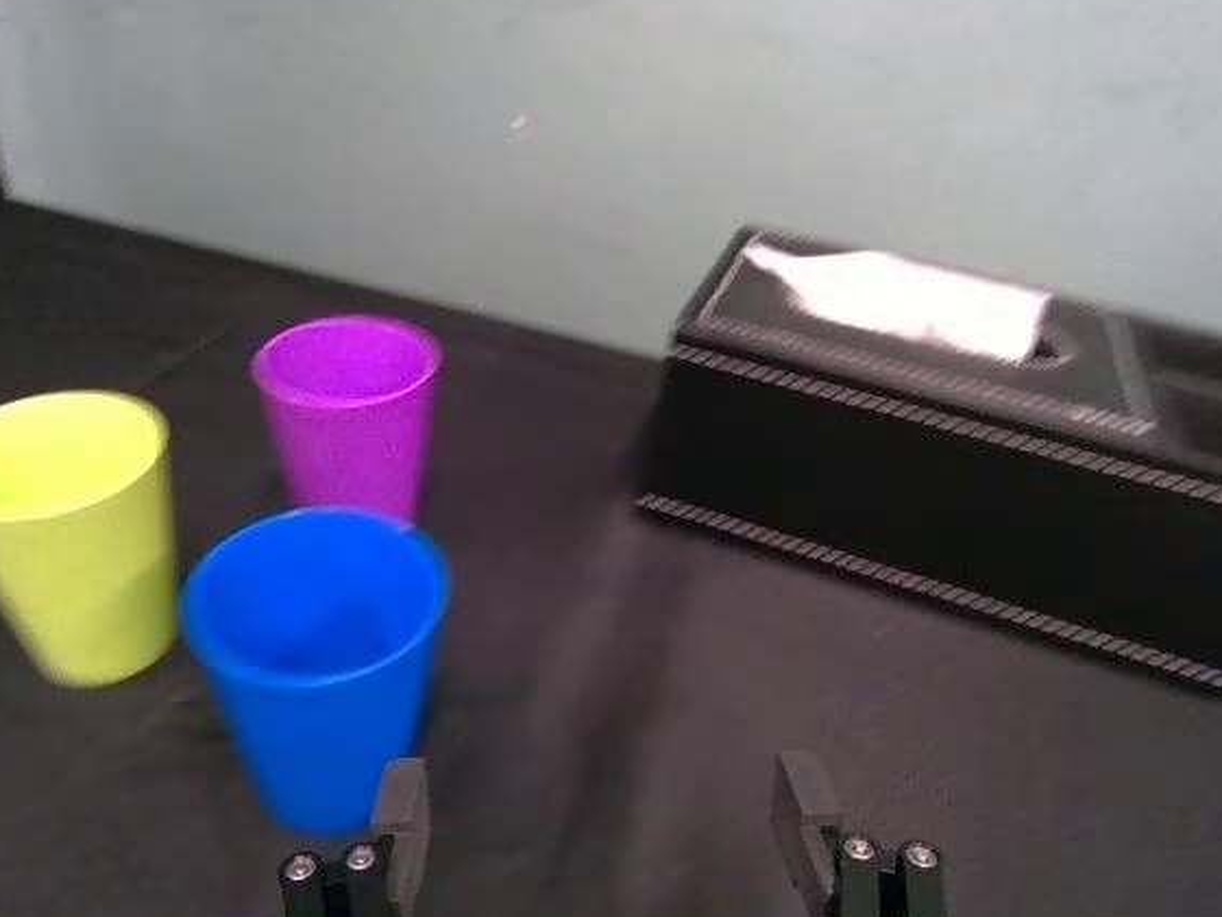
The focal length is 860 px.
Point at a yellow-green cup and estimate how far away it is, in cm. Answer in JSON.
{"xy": [46, 486], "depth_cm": 28.3}
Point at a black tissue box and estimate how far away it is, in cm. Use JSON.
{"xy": [1048, 493], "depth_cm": 30.5}
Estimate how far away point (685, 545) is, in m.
0.373
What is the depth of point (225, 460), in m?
0.393
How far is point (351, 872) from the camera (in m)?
0.148
